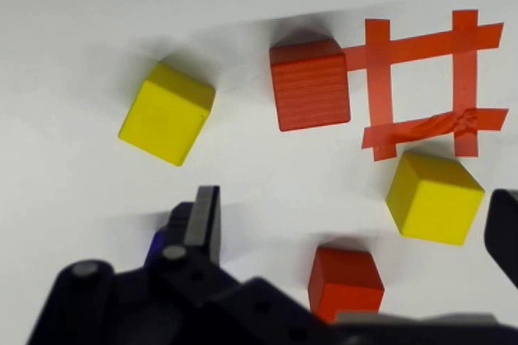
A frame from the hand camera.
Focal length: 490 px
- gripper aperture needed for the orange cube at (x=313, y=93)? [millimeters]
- 49 mm
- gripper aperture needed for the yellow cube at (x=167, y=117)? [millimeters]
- 49 mm
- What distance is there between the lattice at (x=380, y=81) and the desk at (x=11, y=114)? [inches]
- 11.4 in
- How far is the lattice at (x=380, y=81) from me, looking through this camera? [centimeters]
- 37.6 cm
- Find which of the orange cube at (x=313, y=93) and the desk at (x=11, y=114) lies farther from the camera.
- the desk
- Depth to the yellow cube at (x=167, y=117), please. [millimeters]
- 335 mm
